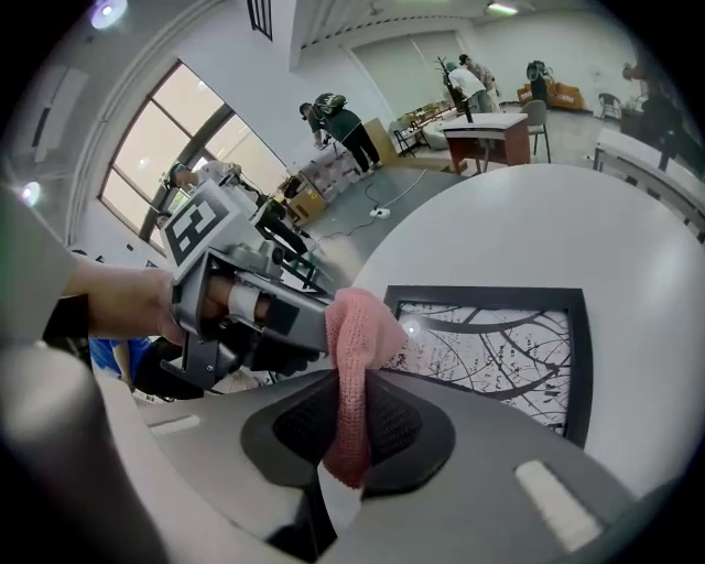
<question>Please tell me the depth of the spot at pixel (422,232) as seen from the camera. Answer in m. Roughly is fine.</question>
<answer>0.19 meters</answer>
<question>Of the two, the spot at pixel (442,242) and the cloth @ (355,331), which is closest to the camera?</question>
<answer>the cloth @ (355,331)</answer>
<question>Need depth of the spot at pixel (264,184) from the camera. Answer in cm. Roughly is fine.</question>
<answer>285 centimeters</answer>
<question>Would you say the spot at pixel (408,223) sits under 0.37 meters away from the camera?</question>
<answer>yes</answer>
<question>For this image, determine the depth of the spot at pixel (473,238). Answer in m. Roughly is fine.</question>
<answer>0.15 meters</answer>
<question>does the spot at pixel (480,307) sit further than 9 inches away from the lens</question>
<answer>no</answer>
